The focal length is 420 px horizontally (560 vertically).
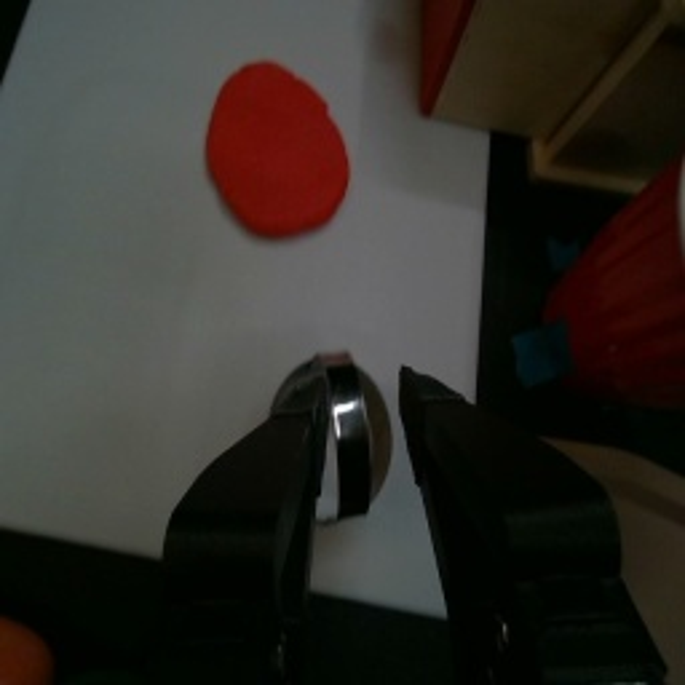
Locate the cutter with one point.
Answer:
(343, 432)

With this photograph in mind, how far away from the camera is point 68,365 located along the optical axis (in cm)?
19.8

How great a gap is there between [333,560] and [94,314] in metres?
0.146

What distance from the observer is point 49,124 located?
221 millimetres

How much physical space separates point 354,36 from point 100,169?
15.8 cm

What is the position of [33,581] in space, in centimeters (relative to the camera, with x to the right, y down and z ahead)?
(-13.4, 7.8, 18.2)

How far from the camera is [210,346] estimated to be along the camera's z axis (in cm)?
20.9

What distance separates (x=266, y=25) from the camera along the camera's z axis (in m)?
0.249

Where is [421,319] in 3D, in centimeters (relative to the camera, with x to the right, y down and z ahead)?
(4.4, -0.9, 22.5)

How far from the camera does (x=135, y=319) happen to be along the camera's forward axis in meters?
0.207

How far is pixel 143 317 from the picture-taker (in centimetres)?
20.7

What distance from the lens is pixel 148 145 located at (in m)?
0.225

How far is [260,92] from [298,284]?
84mm

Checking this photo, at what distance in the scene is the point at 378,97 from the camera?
24.9 centimetres

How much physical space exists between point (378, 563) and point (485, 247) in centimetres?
14.1
